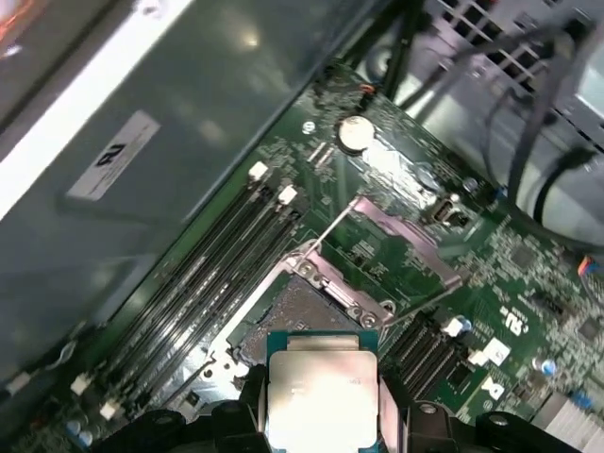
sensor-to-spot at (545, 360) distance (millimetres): 219
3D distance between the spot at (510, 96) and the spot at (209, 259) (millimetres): 212
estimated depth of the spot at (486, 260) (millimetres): 220
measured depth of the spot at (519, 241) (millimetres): 221
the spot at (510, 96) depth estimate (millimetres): 236
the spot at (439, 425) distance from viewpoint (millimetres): 99
